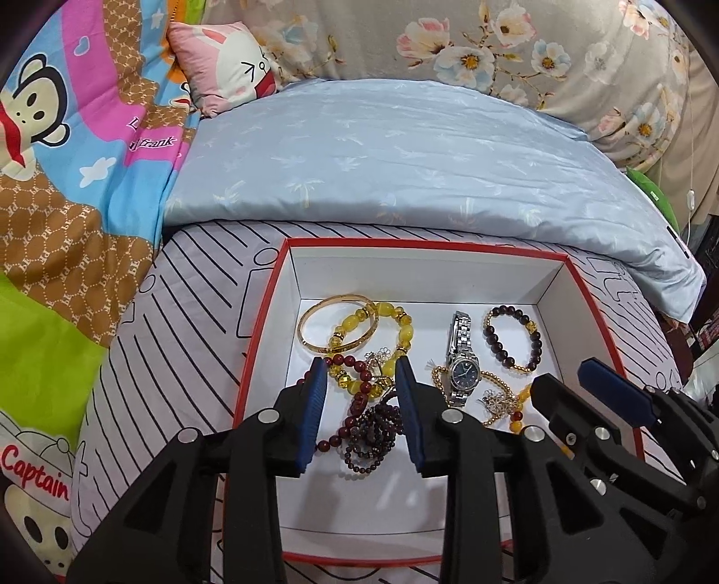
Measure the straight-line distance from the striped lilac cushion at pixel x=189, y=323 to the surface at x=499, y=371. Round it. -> Approx. 26 centimetres.
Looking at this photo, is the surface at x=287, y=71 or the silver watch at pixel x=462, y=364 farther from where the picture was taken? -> The surface at x=287, y=71.
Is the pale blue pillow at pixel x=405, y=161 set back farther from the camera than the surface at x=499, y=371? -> Yes.
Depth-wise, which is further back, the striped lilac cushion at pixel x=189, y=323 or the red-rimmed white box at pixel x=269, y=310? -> The striped lilac cushion.
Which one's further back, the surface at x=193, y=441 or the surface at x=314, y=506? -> The surface at x=314, y=506.
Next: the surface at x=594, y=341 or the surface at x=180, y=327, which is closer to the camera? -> The surface at x=594, y=341.
